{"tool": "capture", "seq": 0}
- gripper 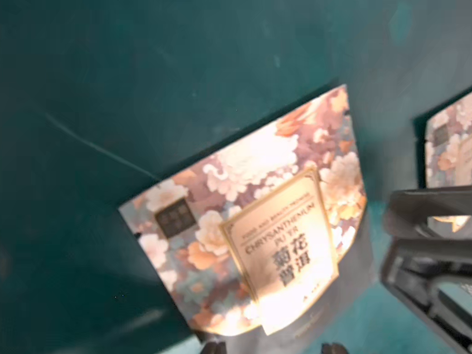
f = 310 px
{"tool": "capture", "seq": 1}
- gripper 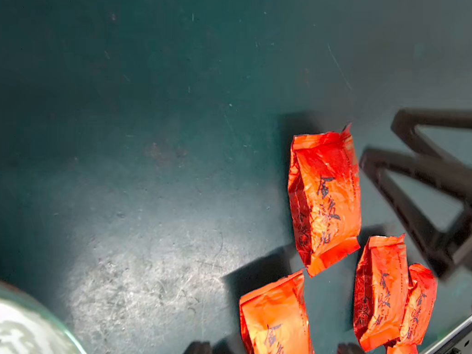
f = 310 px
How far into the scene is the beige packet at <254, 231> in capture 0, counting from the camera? I'd estimate 10.3 cm.
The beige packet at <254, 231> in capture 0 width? Around 8.0 cm, I'd say.
